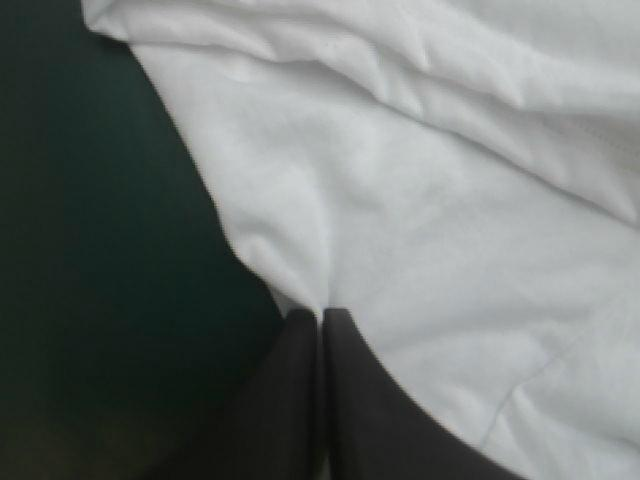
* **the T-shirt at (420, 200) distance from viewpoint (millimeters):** 130
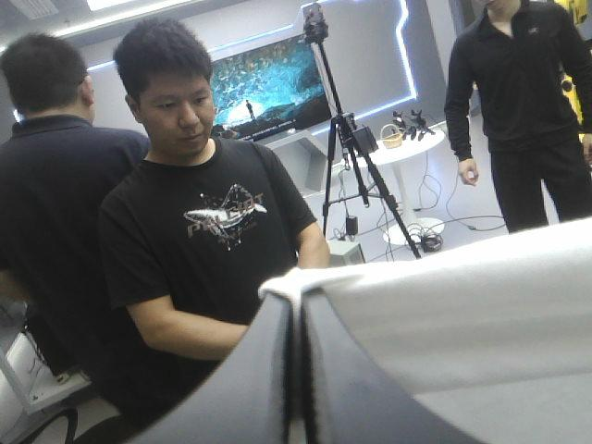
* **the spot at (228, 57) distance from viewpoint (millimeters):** 3787
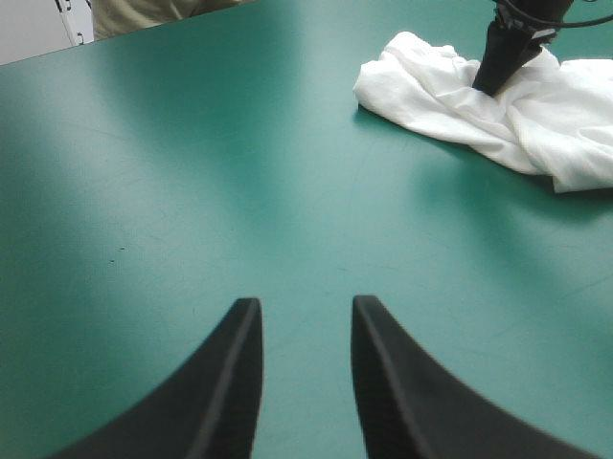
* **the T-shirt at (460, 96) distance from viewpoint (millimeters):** 476
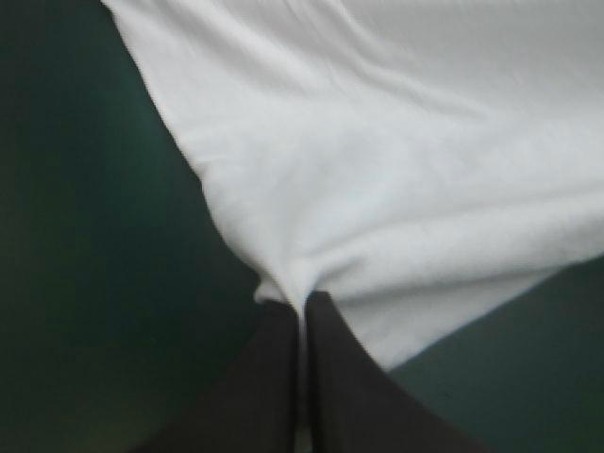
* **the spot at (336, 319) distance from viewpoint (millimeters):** 98
